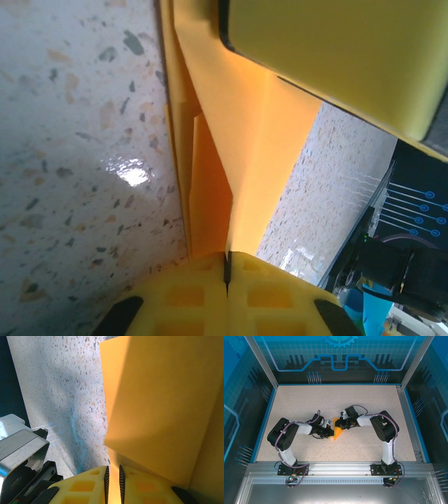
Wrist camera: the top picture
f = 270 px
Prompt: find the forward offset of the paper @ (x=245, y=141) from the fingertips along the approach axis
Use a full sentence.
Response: Measured along the approach axis, the fingertips are short of the paper @ (x=245, y=141) by 0.017 m.

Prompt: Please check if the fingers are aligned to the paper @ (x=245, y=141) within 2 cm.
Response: No

